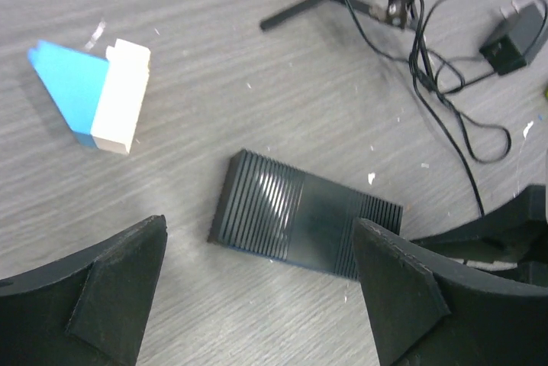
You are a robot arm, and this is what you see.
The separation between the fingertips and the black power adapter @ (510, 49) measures 36 cm.
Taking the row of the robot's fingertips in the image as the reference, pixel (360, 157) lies above it.
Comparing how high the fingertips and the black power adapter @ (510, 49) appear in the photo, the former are lower.
